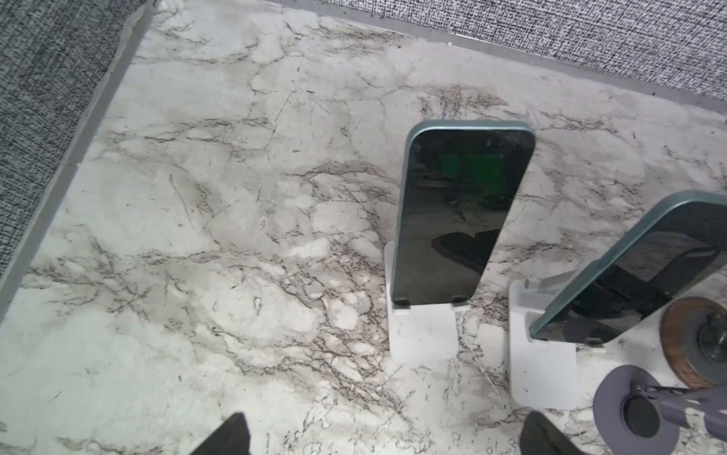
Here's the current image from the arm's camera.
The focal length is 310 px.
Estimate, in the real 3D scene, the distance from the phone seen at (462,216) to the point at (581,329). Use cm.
About 14 cm.

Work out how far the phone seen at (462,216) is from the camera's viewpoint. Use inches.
About 8 in.

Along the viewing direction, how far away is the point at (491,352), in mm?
About 289 mm.

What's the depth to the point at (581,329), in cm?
About 23 cm.

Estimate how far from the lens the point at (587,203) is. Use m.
About 0.34 m.

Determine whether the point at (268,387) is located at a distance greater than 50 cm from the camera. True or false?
False.

